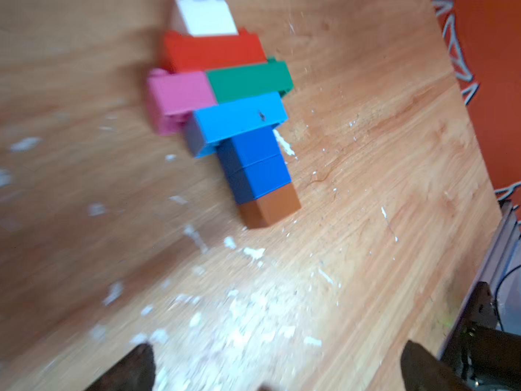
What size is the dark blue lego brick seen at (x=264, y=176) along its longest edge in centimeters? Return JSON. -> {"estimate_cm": 4.1}
